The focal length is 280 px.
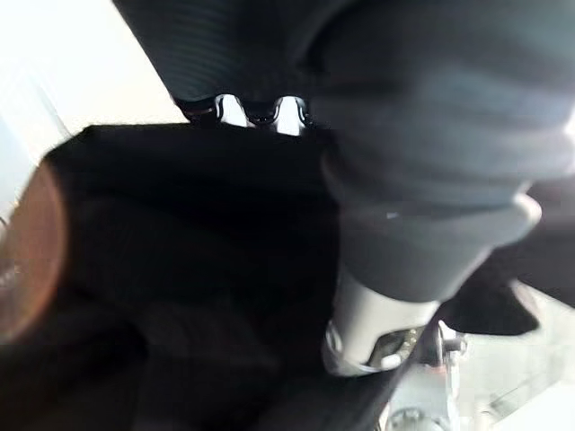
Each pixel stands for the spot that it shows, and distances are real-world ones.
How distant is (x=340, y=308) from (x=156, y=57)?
0.355ft

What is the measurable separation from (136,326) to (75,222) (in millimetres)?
56

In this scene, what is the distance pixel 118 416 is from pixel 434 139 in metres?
0.15

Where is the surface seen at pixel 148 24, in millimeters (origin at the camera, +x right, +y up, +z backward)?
(-48, 68, -94)

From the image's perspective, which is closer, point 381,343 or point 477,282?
point 381,343

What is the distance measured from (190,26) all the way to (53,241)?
0.11 meters

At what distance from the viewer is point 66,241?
0.13 meters

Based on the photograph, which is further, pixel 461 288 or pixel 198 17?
pixel 461 288

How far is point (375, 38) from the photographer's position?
4.2 cm

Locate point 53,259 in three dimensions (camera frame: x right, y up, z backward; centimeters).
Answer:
(-11.1, -1.4, -13.1)

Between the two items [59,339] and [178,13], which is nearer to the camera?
[178,13]

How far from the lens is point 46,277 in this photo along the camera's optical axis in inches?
5.13

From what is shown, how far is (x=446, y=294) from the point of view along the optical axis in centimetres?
7.1

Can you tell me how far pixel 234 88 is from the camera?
0.11m

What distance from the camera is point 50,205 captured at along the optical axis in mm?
132

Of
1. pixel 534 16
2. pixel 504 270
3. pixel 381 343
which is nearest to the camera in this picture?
pixel 534 16

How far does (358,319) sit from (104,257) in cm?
11.5

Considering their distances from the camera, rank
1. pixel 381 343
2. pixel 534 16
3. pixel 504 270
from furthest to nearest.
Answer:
pixel 504 270, pixel 381 343, pixel 534 16

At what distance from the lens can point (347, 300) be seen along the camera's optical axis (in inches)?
3.13

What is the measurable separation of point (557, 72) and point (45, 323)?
185 mm

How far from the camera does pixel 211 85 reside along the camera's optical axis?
10.7 centimetres

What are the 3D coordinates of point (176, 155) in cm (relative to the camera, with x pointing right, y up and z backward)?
(-5.3, 3.4, -12.7)

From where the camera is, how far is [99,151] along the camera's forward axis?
13.2cm
